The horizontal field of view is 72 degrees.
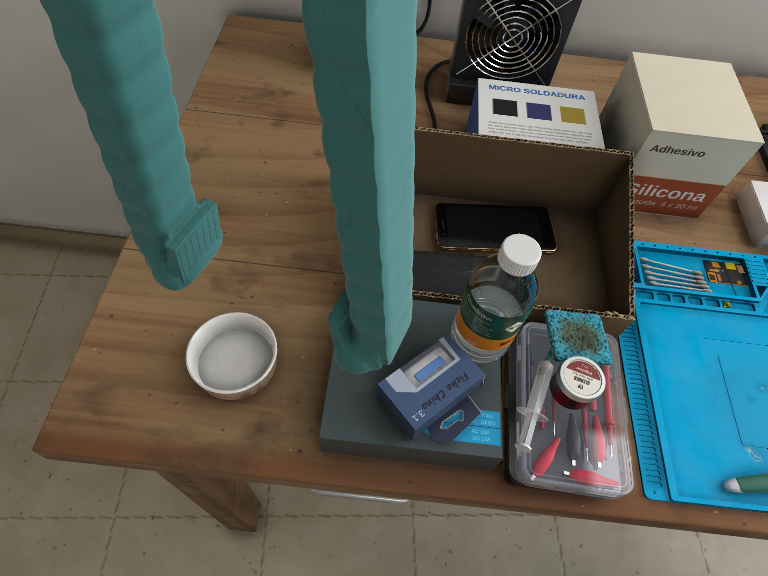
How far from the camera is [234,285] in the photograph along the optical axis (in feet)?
1.90

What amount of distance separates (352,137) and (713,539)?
1.41 m

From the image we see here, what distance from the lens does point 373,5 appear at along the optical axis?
0.418 ft

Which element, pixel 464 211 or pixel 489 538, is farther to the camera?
pixel 489 538

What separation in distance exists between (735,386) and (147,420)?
59.2cm

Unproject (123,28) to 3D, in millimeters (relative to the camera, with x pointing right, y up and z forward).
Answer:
(-91, 90, 183)

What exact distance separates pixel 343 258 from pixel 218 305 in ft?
1.26

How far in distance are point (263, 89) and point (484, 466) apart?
1.934 ft

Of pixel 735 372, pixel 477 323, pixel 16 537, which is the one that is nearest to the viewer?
pixel 477 323

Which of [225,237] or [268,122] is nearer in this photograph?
[225,237]

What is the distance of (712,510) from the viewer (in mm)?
484

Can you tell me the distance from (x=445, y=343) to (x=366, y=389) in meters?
0.08

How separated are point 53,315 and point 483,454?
51.80 inches

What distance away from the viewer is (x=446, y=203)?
647 mm

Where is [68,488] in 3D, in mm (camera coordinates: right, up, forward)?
(-689, -438, 1147)

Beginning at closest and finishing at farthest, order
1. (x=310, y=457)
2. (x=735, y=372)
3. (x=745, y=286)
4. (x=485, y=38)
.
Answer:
(x=310, y=457) < (x=735, y=372) < (x=745, y=286) < (x=485, y=38)

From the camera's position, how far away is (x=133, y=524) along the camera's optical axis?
111.8 centimetres

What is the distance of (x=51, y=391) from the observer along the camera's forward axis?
1.26 m

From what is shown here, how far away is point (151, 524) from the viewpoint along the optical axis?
1121 millimetres

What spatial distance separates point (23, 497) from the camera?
113.2 centimetres

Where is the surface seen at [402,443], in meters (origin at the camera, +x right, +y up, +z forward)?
(0.016, -0.134, 0.453)

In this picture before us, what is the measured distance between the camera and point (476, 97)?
0.67 metres
